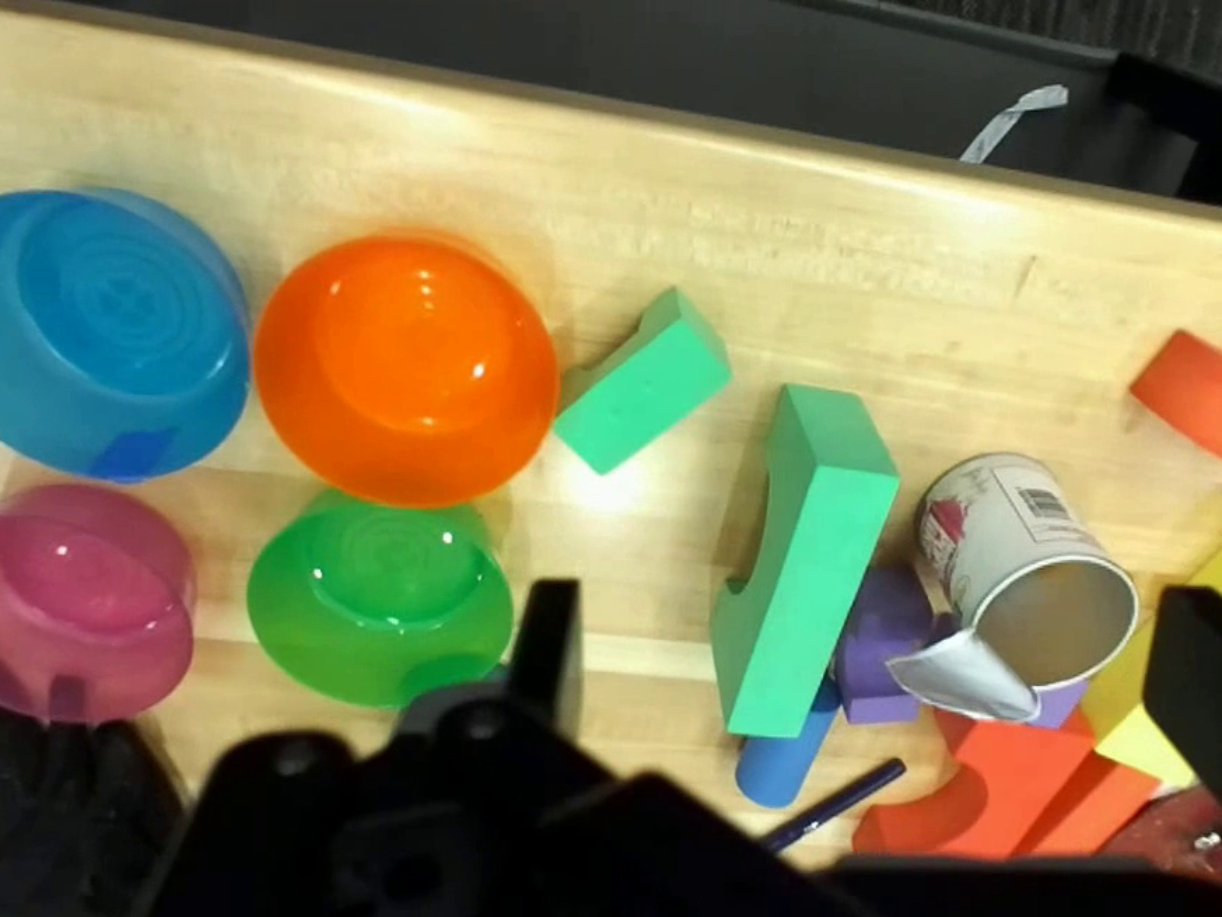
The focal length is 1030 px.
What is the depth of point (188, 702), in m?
0.535
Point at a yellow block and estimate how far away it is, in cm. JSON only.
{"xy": [1147, 699], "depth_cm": 16.3}
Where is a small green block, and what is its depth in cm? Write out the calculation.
Pixel: (645, 392)
Edge pixels: (576, 456), (709, 323)
Size in pixels = sqrt((709 - 576)^2 + (456 - 323)^2) = 188 px
True size ≈ 7.8 cm
Distance from the camera = focal length * true size / size in pixels = 1030 * 7.8 / 188 = 42.7 cm
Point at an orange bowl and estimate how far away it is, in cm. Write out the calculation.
Pixel: (408, 370)
Edge pixels: (287, 276), (526, 466)
Size in pixels = sqrt((526 - 287)^2 + (466 - 276)^2) = 305 px
True size ≈ 11.7 cm
Distance from the camera = focal length * true size / size in pixels = 1030 * 11.7 / 305 = 39.5 cm
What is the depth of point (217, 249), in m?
0.411
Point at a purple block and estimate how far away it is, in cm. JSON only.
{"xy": [883, 653], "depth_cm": 48.2}
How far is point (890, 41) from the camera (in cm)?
130.9
